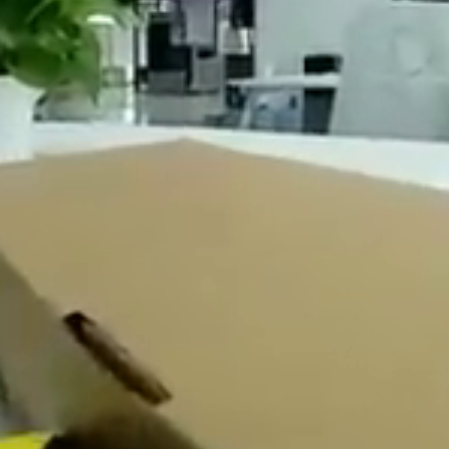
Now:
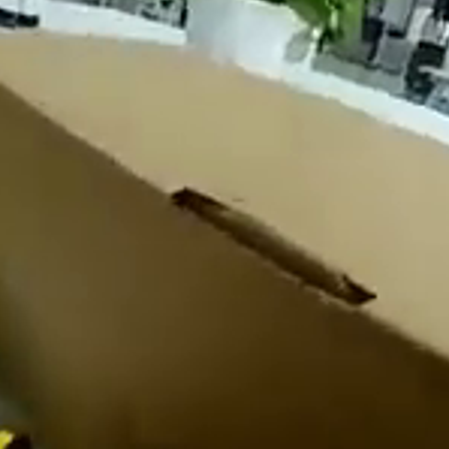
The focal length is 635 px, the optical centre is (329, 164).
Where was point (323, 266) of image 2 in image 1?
moved
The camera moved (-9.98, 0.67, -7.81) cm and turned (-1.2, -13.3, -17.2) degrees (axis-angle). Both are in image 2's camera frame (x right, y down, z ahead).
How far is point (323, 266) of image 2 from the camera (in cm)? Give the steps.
Same point in image 1: it moved, so can't triangulate
Depth by eye ≈ 8.7 cm
